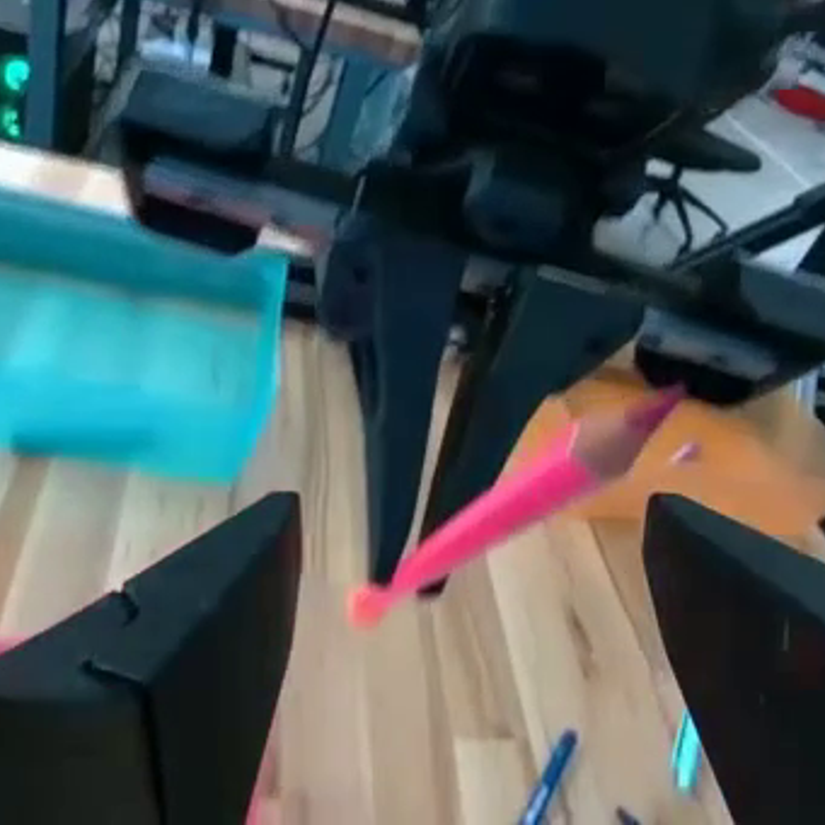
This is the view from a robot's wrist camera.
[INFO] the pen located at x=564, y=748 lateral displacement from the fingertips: right 6.6 centimetres
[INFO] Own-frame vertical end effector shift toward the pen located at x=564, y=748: down
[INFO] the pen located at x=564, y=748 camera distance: 40.7 centimetres
